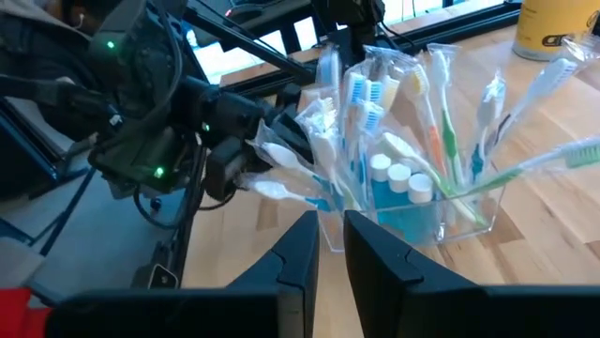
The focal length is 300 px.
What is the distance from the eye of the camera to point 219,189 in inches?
10.55

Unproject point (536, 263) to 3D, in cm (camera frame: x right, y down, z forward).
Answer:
(23.0, 9.4, 29.8)

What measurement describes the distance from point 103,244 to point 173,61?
5.679 ft

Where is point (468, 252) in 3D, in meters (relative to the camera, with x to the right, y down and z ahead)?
(0.175, 0.089, 0.324)

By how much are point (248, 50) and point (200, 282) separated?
44.0cm

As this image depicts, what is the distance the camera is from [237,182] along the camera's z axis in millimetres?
275

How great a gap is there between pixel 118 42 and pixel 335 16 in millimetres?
454

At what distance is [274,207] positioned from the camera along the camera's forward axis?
1.439 ft

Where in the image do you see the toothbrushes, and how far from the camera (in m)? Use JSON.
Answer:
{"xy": [450, 144], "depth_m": 0.289}

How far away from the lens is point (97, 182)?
207.8cm

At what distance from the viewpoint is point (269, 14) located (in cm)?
87.3

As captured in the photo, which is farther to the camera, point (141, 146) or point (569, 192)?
point (569, 192)

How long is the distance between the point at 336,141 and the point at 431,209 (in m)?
0.136

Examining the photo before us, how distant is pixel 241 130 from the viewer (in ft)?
0.914

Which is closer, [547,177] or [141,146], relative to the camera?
[141,146]

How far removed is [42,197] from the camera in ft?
6.970

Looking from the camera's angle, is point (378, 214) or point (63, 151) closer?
point (378, 214)

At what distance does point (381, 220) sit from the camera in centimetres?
31.8
